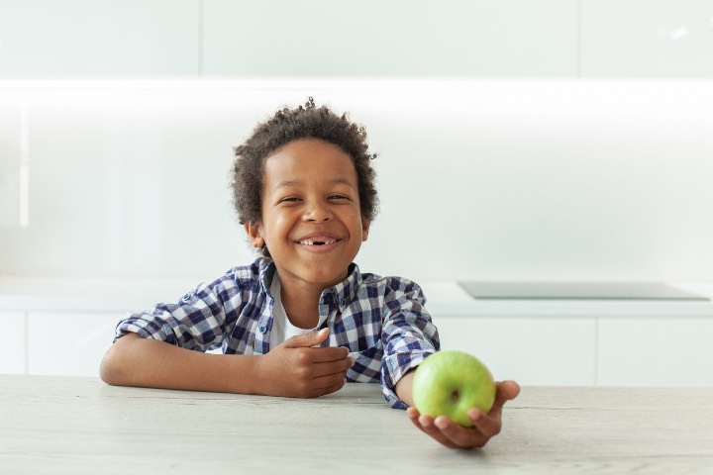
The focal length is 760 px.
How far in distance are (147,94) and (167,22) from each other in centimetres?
39

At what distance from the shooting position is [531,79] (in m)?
2.18

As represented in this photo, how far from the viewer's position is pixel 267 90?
8.05 ft

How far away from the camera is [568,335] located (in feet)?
6.57

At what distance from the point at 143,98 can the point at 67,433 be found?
1928 millimetres

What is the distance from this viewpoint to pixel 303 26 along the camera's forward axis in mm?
2174

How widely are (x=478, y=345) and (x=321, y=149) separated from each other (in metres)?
0.95

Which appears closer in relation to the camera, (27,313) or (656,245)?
(27,313)

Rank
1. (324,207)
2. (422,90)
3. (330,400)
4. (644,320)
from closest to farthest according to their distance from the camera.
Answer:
(330,400) → (324,207) → (644,320) → (422,90)

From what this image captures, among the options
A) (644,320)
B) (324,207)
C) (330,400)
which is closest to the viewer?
(330,400)

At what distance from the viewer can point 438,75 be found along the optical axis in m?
2.17

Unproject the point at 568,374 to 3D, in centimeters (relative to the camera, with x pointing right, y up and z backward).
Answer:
(57, -37, -203)

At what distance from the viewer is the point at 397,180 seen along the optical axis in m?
2.53

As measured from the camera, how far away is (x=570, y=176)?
8.25 ft

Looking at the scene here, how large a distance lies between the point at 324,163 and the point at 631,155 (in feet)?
5.25

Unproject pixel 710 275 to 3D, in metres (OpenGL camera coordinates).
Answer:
(1.17, -0.13, -2.52)

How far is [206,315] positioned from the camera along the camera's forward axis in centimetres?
124

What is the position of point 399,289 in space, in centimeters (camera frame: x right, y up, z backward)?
(7, -9, -127)

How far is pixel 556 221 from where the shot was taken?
253 centimetres

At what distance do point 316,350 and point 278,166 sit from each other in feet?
1.29

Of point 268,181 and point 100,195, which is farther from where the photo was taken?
point 100,195

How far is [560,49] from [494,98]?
1.15 ft

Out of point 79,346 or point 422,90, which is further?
point 422,90
